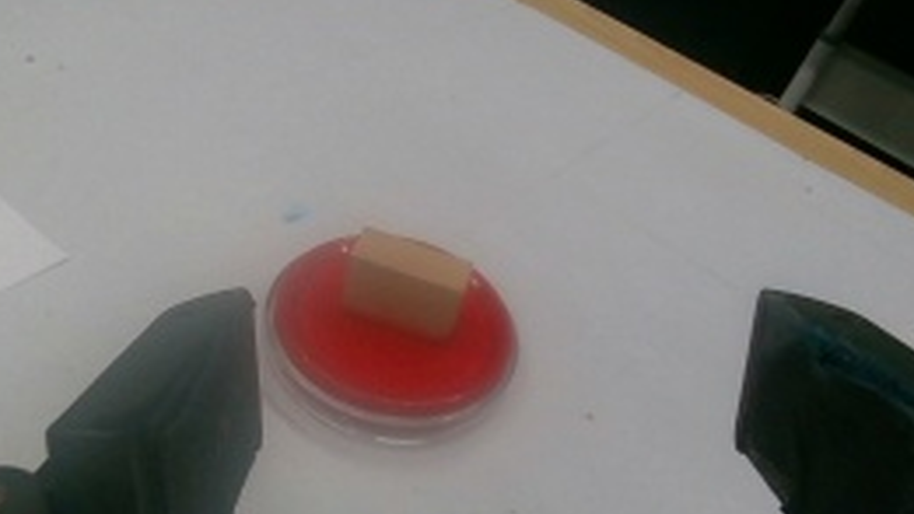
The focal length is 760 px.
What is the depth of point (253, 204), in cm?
28.5
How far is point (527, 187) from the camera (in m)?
0.337
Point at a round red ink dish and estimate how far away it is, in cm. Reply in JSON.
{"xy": [386, 382], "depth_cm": 22.0}
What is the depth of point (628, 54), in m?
0.512
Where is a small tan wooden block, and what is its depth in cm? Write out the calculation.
Pixel: (407, 277)
Opposite edges: (347, 264), (460, 301)
Size in pixels = sqrt((460 - 347)^2 + (301 - 264)^2) = 119 px
Actual size ≈ 3.5 cm
Distance from the camera = focal length * actual size / size in pixels = 760 * 3.5 / 119 = 22.4 cm
